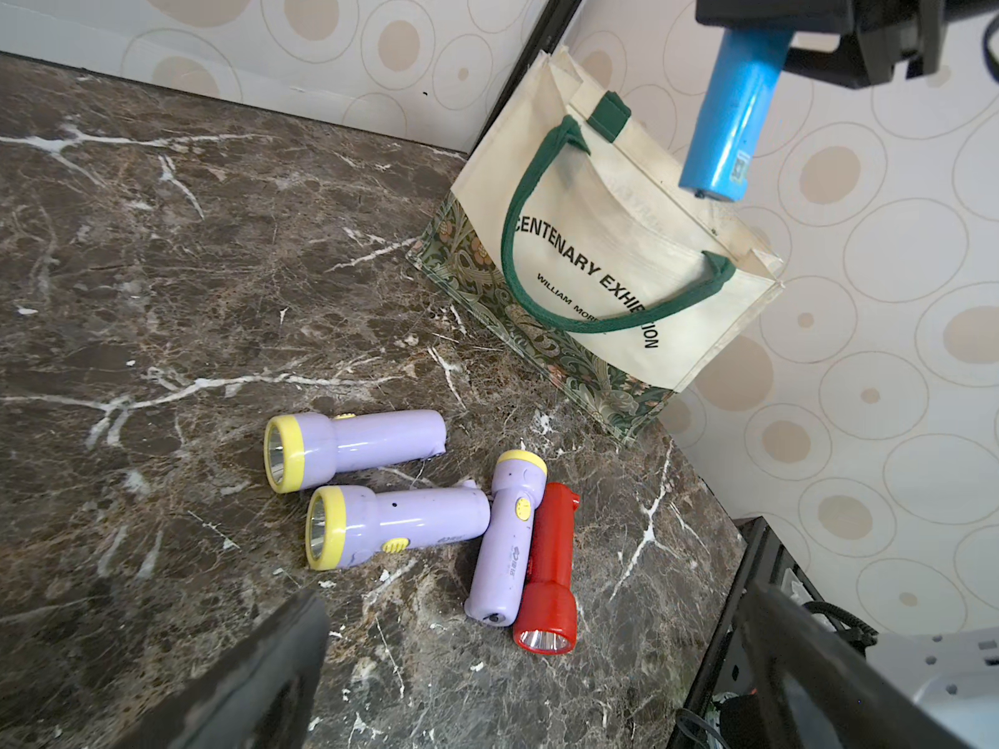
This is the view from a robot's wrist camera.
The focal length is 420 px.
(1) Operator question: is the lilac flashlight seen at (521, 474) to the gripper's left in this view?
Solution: yes
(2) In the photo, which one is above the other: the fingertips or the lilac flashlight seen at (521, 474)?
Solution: the lilac flashlight seen at (521, 474)
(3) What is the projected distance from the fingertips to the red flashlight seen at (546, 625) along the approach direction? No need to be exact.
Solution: 12cm
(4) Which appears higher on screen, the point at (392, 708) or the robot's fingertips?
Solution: the robot's fingertips
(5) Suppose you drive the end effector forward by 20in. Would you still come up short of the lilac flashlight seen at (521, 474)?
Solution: no
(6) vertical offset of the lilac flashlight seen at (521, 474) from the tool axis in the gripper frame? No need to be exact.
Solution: 14cm down
